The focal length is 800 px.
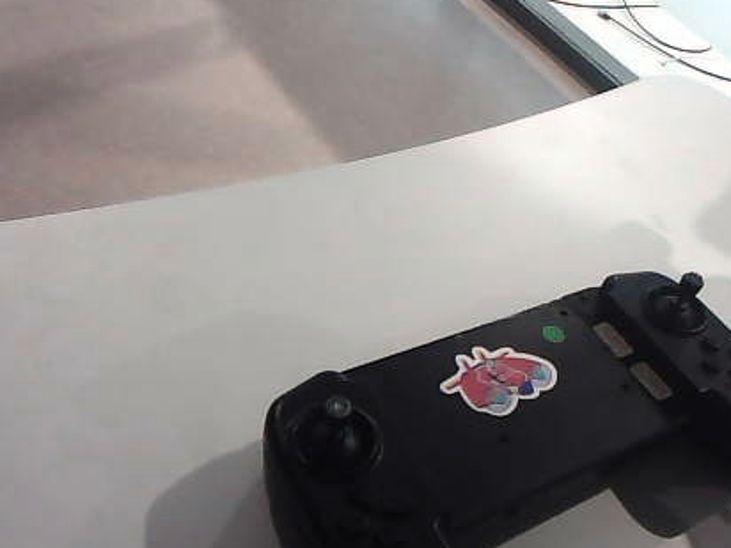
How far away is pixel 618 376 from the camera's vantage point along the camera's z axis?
1.103 ft

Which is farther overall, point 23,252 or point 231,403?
point 23,252

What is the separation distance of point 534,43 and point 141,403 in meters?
1.92

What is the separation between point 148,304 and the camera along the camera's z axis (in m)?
0.36

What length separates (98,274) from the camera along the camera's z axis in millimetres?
374

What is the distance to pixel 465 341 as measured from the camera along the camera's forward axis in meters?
0.34

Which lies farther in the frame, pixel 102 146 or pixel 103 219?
pixel 102 146

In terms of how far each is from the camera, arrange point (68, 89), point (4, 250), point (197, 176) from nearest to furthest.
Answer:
point (4, 250) < point (197, 176) < point (68, 89)

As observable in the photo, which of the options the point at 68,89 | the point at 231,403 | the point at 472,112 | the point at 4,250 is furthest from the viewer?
the point at 472,112

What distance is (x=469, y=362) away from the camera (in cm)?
33.1

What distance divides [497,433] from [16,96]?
1518mm

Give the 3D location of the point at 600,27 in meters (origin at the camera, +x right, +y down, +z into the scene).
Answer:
(0.624, -0.655, 2.125)

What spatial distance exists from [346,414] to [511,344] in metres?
0.09

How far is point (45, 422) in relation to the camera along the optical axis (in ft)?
1.04

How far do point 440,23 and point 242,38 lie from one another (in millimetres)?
511

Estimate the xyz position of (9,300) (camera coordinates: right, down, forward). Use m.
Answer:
(-0.147, 0.012, 0.356)

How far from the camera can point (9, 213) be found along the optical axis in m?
1.38

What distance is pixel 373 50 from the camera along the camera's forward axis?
6.303 feet

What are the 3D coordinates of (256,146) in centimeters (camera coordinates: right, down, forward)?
(-20.7, -24.4, 159.7)

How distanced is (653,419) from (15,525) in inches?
9.58

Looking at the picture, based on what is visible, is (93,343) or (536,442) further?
(93,343)

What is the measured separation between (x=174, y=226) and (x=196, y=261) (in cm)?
2.6

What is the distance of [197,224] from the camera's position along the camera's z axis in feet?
1.33
